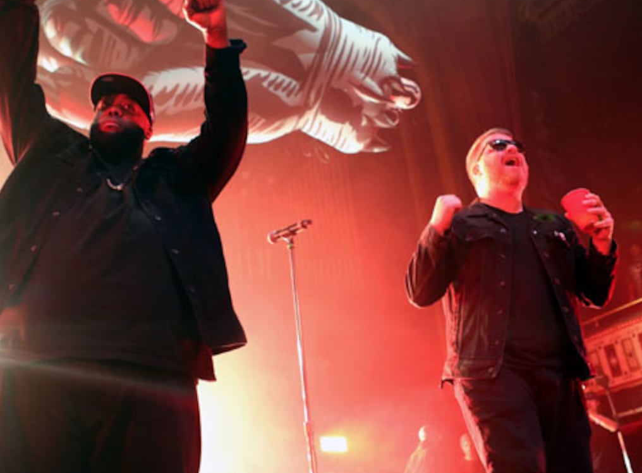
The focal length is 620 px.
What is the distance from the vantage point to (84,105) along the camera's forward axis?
555 cm

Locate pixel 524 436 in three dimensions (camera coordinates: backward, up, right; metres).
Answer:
(-1.63, -0.53, 0.54)

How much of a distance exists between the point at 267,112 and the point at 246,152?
1.72 ft

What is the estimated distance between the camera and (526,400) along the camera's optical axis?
5.62ft

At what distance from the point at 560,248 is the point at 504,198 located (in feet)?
0.83

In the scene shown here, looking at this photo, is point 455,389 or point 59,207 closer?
point 59,207

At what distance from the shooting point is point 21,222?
119 cm

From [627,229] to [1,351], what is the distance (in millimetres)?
9411

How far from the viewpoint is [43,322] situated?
105cm

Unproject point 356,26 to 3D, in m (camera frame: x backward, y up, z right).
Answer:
(-7.47, 2.51, 0.42)

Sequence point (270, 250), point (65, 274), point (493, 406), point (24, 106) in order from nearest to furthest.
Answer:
point (65, 274), point (24, 106), point (493, 406), point (270, 250)

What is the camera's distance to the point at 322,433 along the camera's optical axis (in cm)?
759

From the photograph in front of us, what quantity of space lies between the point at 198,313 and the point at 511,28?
9.11 meters

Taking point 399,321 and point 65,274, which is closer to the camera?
point 65,274

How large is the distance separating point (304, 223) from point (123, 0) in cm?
292

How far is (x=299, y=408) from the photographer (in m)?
7.43

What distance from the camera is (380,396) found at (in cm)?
813

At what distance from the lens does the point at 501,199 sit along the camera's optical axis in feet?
7.18

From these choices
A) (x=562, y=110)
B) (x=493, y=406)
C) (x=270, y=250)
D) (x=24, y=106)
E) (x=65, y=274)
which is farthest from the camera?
(x=562, y=110)

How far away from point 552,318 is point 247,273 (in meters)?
5.33

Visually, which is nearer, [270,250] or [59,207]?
[59,207]

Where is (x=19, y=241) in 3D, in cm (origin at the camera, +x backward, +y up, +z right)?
(-115, -1, -57)

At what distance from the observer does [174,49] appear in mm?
5947
